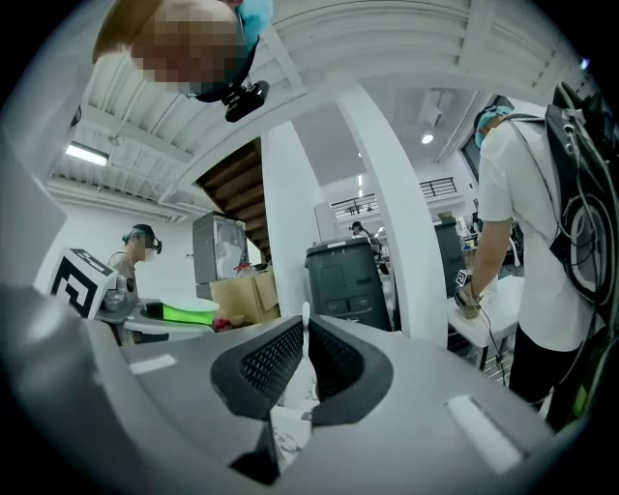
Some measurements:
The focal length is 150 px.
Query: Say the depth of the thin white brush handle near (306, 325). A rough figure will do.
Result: ~10 cm
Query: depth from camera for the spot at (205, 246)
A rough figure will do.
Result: ~145 cm
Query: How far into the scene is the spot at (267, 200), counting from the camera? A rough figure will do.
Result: ~116 cm
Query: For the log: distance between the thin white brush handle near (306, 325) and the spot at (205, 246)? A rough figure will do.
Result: ~178 cm
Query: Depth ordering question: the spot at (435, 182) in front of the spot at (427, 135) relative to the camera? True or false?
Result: false
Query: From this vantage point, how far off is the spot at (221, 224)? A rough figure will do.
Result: ~154 cm
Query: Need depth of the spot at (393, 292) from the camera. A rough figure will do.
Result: ~127 cm
